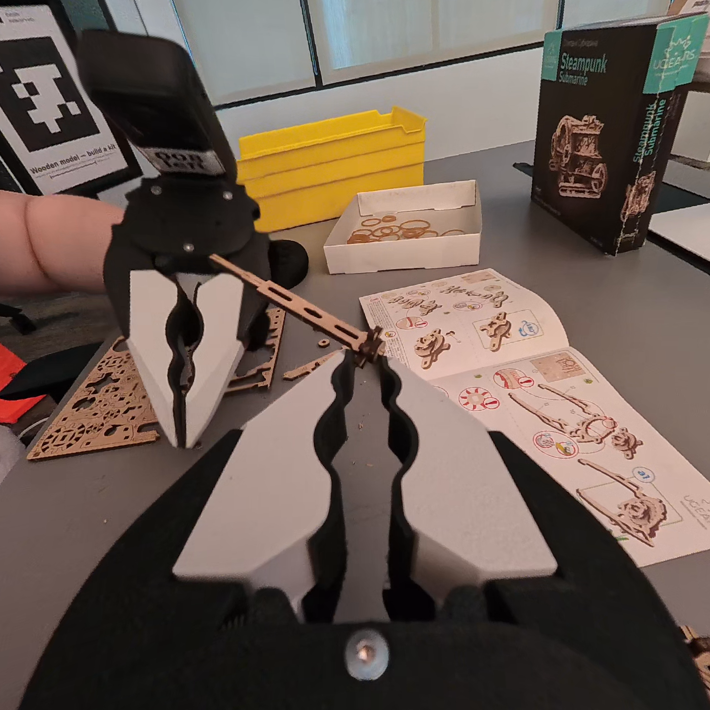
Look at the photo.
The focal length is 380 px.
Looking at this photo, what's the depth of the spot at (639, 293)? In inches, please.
12.7 inches.
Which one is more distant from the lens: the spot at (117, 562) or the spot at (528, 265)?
The spot at (528, 265).
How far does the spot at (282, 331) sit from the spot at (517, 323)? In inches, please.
8.2 inches.
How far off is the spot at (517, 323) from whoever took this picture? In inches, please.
11.6 inches.
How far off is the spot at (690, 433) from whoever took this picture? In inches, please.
8.2 inches.
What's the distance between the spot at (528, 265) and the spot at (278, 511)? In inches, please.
15.4 inches.
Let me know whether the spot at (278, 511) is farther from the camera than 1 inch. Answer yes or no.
Yes.
